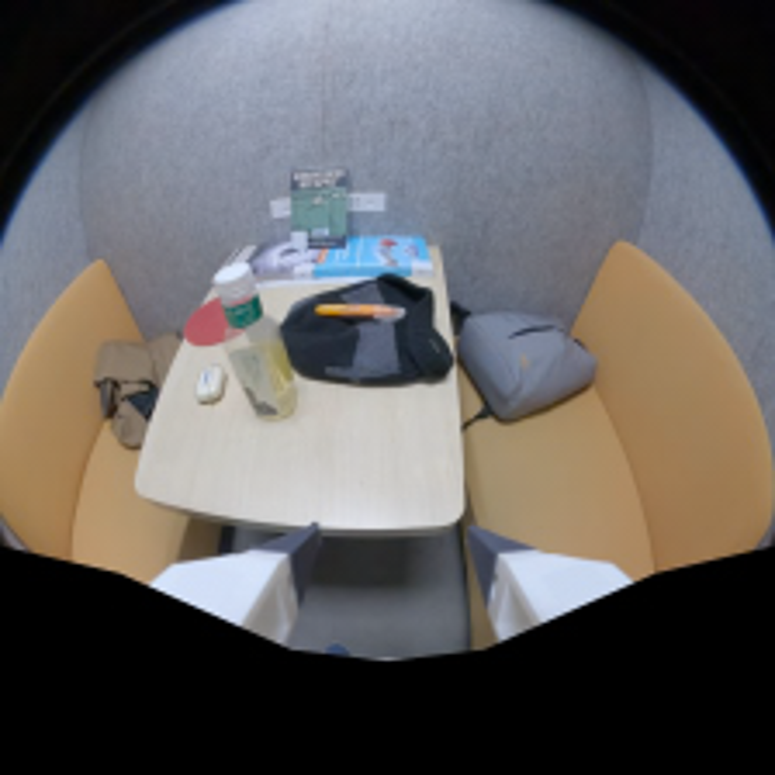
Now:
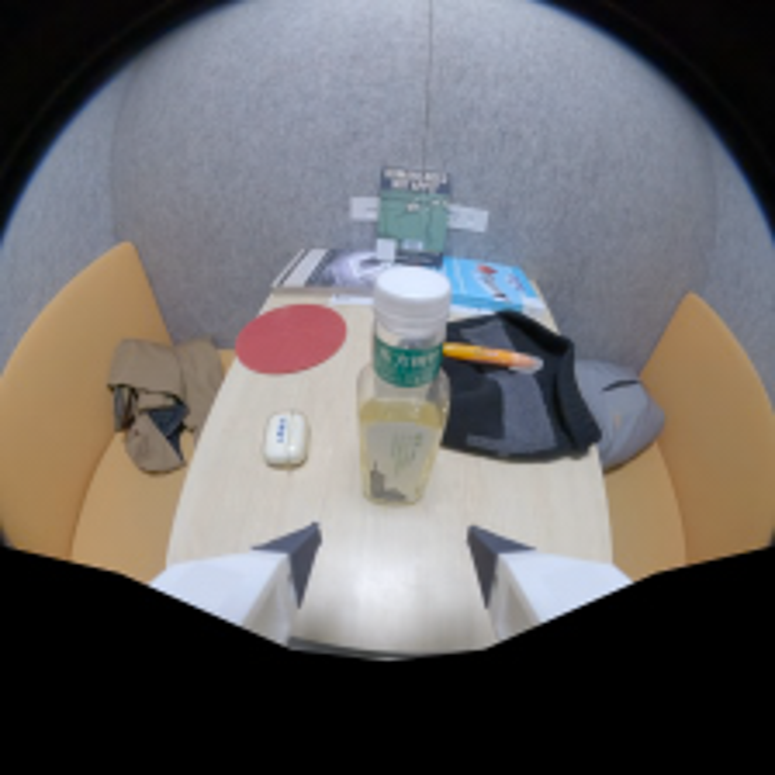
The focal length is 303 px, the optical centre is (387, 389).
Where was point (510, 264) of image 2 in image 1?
[412, 235]
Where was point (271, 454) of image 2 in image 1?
[199, 394]
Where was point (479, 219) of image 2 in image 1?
[377, 201]
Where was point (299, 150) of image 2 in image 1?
[226, 168]
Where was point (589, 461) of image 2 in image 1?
[445, 387]
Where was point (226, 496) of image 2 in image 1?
[173, 427]
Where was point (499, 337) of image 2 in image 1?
[373, 295]
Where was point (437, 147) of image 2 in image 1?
[335, 146]
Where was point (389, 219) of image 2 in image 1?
[299, 214]
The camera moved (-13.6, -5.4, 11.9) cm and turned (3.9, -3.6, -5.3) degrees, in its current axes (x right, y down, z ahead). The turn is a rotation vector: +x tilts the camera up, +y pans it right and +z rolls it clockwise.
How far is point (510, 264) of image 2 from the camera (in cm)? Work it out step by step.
Match in image 1: (412, 235)
Lens distortion: too large to triangulate
Depth by eye ~ 61.6 cm
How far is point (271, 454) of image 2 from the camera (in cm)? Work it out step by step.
Match in image 1: (199, 394)
Lens distortion: too large to triangulate
Depth by eye ~ 27.5 cm
